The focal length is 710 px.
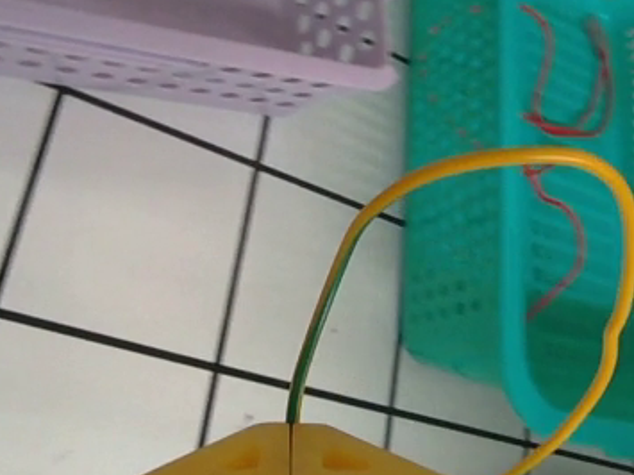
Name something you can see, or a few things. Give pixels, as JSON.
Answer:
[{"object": "thin yellow-and-green cable", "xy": [502, 158]}]

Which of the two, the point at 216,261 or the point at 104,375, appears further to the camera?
the point at 216,261

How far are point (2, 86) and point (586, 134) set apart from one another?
379 millimetres

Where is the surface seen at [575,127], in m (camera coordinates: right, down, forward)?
(0.178, -0.076, 0.491)

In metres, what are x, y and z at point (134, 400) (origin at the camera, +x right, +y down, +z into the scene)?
(-0.076, 0.068, 0.294)

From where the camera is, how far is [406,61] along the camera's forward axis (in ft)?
1.378

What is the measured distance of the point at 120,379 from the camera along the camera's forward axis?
292mm

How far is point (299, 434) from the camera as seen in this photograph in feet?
0.291

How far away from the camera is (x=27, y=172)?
0.286 m

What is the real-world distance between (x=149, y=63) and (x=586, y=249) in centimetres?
32.3

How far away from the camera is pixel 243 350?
0.326 meters

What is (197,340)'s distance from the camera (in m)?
0.314

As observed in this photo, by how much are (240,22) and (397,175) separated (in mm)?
121

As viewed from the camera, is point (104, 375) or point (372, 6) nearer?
point (104, 375)

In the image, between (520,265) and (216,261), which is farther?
(216,261)

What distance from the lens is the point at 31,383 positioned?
0.894 feet

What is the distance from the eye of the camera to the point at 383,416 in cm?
36.2

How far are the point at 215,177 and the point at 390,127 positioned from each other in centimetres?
11.8
